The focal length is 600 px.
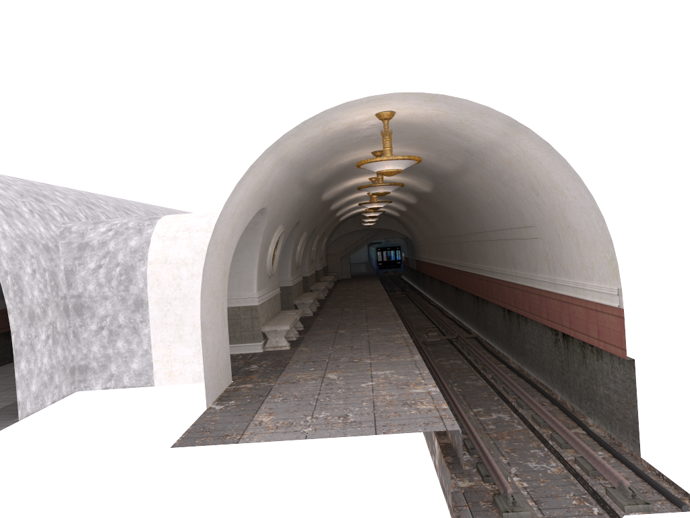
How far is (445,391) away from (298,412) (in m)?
4.92

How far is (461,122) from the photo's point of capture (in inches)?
357

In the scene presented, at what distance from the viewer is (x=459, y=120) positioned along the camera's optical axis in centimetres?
899

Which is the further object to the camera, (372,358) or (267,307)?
(267,307)

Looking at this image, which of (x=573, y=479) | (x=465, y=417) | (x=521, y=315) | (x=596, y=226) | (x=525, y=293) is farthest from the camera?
(x=521, y=315)

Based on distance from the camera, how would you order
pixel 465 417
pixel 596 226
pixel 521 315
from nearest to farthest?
pixel 596 226 → pixel 465 417 → pixel 521 315

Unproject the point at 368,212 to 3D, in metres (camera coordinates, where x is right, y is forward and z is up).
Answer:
(0.85, 21.93, 1.69)

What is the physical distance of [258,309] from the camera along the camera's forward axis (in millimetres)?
12336

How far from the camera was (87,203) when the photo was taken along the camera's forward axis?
12892mm

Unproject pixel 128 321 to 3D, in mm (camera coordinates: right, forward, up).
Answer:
(-3514, 9692, -1011)

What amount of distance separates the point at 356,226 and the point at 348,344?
967 inches

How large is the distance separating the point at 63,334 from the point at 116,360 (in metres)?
0.91

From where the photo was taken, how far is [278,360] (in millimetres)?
11240

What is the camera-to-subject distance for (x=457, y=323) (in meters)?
21.3

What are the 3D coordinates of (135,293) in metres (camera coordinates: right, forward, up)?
(-3.40, 9.69, -0.56)

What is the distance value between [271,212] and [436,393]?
529 centimetres

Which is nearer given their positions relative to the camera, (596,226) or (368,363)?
(596,226)

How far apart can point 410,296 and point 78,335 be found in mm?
25761

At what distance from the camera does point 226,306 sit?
9.52 metres

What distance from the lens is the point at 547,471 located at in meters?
7.99

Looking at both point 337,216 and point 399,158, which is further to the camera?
point 337,216

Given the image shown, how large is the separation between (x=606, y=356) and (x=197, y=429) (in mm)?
5866

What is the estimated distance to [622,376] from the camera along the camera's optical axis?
8276mm
